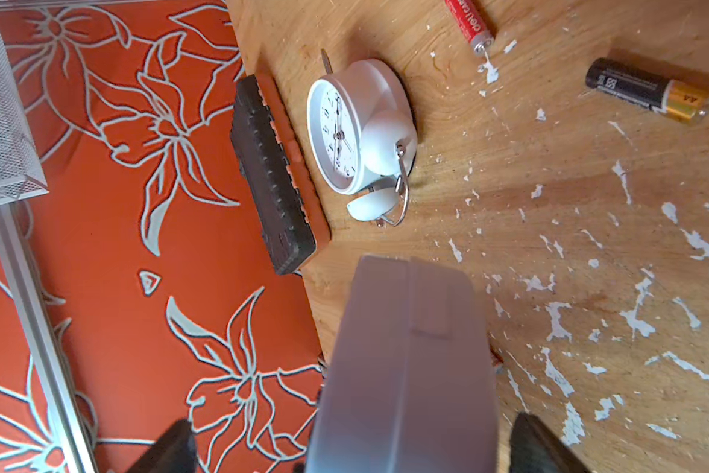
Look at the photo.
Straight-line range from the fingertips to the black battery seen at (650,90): 0.176 m.
